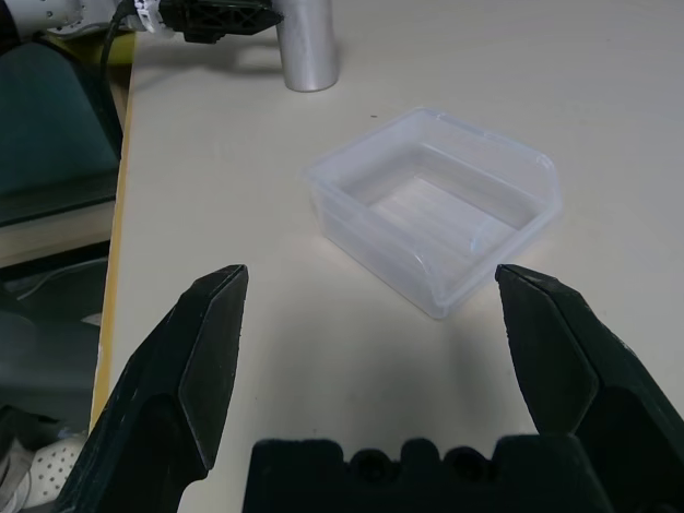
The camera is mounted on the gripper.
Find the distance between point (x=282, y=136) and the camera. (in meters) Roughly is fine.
0.34

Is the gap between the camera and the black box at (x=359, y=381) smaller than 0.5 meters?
Not in this picture.

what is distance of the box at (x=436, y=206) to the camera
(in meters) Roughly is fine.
0.26

